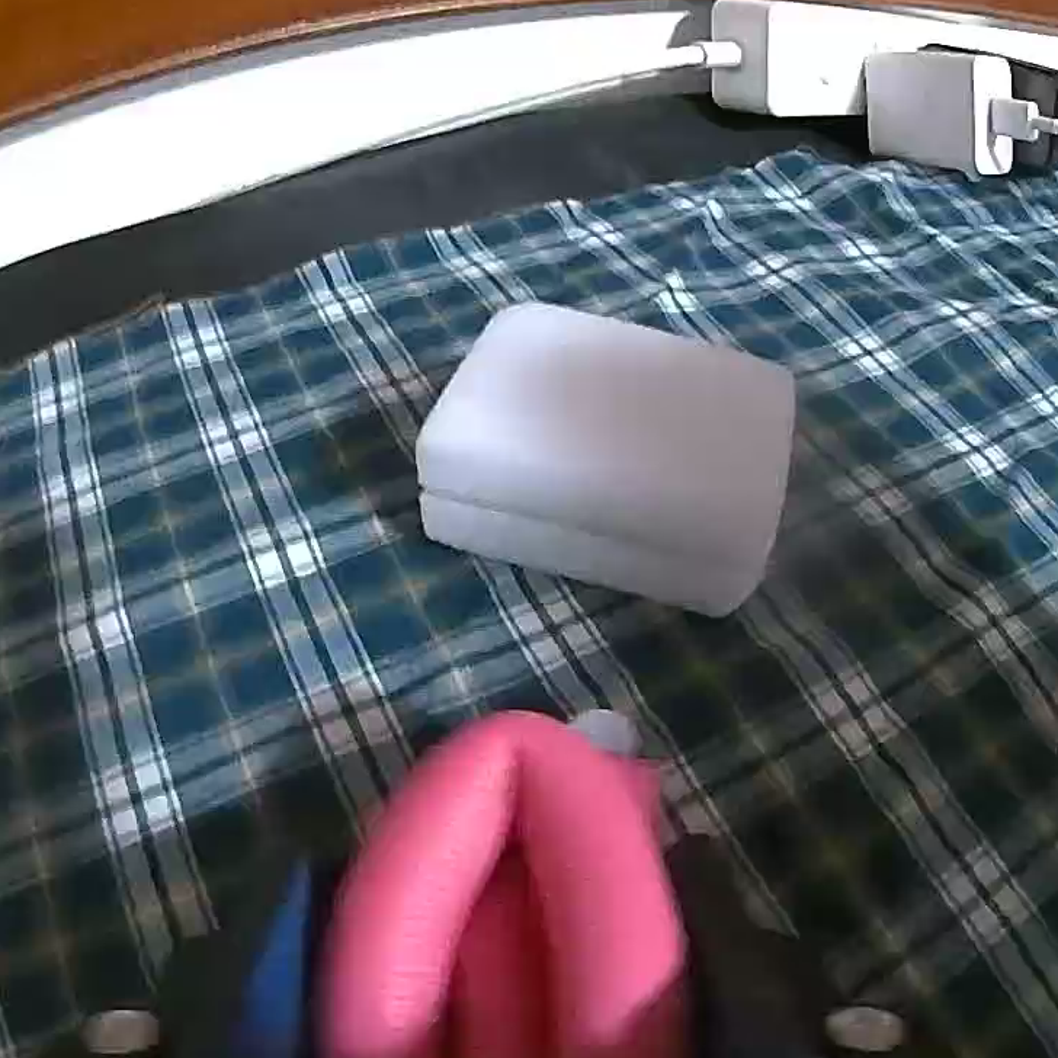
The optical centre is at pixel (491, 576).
**Question:** Camera-frame coordinates of the pink soft toy (x right, y down, z forward), in mm?
**Answer:** (0, 41, 101)

